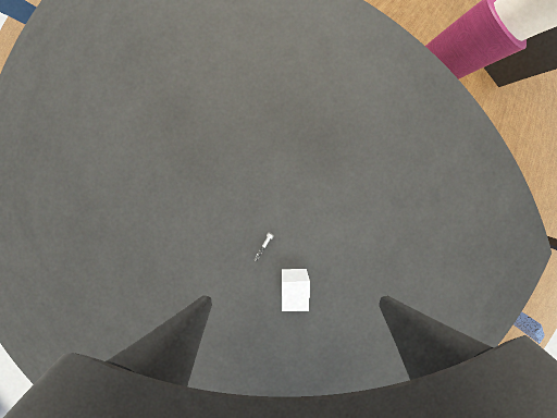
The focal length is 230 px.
Depth check: is the spot at pixel (x=84, y=341) in front of the bolt at (x=264, y=244) from the camera's point of view?
Answer:
No
Please give distance of the bolt at (x=264, y=244) from the block at (x=295, y=290). Reply in plain English.
Answer:
As the crow flies, the bolt at (x=264, y=244) to the block at (x=295, y=290) is 4.1cm.
What's the range from the camera to the block at (x=295, y=290)? Reply in plain English.
Answer:
The block at (x=295, y=290) appears at a camera distance of 15.8cm.
Calculate the distance from the spot at pixel (x=324, y=99) to the spot at pixel (x=292, y=291). Reply in plain English.
Answer:
The spot at pixel (x=324, y=99) and the spot at pixel (x=292, y=291) are 14.6cm apart.
Measured from the camera, is the spot at pixel (x=292, y=291) farther than the spot at pixel (x=98, y=324)?
Answer:
No
